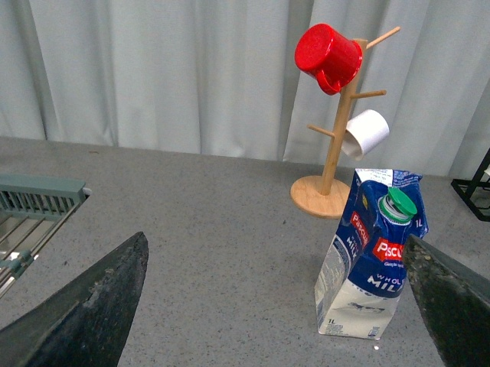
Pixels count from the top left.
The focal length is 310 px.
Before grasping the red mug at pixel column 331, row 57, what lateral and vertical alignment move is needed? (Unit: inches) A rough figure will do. right 4, then up 1
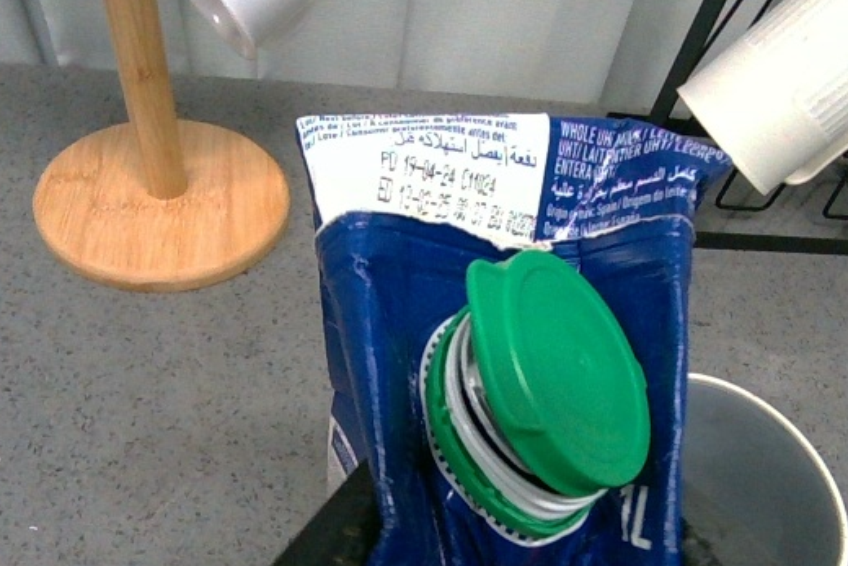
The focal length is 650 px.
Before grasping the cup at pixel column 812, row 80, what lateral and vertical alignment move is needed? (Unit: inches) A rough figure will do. right 7, then up 1
